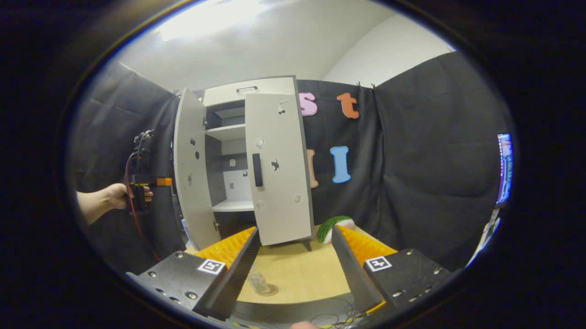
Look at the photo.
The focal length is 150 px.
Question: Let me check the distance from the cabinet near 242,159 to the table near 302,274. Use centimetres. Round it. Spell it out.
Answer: eighty-four centimetres

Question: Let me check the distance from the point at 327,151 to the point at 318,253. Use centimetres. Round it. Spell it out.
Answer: eighty centimetres

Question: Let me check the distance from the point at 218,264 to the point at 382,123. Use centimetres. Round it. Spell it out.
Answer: one hundred forty-three centimetres

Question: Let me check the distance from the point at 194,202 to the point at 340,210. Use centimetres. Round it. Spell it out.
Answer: one hundred two centimetres

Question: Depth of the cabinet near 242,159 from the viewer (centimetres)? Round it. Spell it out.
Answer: ninety-three centimetres

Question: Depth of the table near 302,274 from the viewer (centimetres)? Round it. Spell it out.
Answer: fifty-three centimetres

